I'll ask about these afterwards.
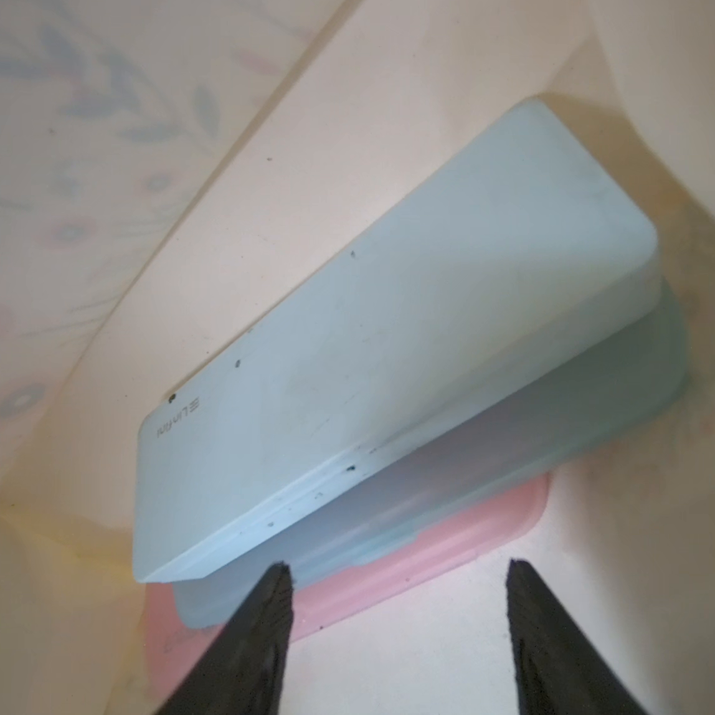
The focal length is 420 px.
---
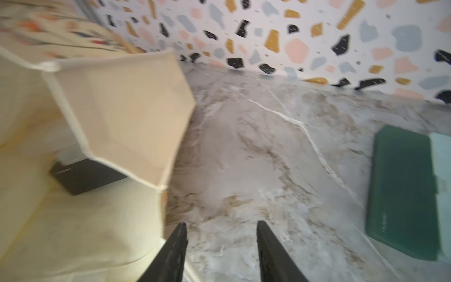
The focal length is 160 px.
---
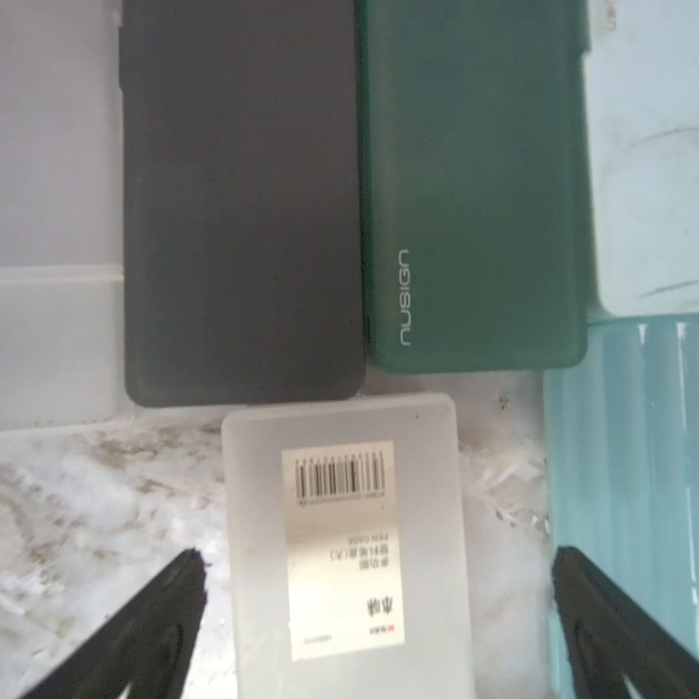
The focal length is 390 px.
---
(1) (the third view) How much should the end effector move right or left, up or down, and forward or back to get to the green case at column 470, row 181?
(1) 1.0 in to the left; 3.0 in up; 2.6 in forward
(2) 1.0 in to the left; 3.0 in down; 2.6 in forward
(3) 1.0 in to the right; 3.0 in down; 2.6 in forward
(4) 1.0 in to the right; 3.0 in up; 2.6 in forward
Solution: (4) 1.0 in to the right; 3.0 in up; 2.6 in forward
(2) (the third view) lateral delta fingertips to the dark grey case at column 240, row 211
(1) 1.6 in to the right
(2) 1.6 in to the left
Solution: (2) 1.6 in to the left
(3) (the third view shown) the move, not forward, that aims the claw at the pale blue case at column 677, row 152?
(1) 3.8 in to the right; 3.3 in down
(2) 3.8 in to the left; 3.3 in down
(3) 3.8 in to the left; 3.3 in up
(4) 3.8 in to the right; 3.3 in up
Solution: (4) 3.8 in to the right; 3.3 in up
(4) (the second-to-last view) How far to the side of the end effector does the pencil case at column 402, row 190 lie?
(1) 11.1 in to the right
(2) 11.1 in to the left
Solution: (1) 11.1 in to the right
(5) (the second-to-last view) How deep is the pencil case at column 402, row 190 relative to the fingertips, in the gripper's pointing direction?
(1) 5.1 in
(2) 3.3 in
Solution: (1) 5.1 in
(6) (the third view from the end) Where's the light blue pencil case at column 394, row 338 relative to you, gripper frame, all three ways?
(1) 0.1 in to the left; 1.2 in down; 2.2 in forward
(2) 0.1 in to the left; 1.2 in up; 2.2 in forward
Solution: (2) 0.1 in to the left; 1.2 in up; 2.2 in forward
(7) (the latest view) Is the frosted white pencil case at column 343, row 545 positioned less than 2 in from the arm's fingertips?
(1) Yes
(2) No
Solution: (1) Yes
